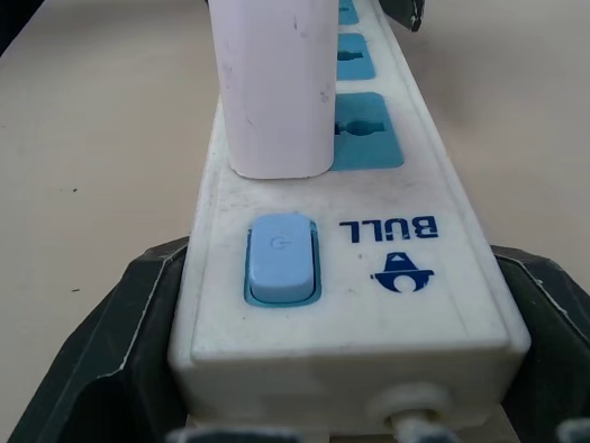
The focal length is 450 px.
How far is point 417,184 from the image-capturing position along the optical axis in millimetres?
89

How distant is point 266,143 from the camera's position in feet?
0.29

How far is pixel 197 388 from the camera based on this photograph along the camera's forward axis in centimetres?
6.8

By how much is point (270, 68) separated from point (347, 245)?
0.114 ft

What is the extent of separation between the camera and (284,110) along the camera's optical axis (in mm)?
84

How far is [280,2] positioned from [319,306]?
50 millimetres

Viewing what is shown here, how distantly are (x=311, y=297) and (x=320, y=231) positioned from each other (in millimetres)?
14

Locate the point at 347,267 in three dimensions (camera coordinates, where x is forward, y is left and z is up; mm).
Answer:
(76, -9, -8)

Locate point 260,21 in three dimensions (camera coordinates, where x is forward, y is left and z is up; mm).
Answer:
(74, 6, 34)

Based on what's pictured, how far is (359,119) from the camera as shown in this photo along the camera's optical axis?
0.348 feet

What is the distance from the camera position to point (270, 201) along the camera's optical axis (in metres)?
0.09

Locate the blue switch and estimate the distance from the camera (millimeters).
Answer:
(279, 256), 75 millimeters

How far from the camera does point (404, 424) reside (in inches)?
2.85

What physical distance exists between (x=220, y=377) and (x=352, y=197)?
4.1 cm

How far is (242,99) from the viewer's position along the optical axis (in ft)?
0.27
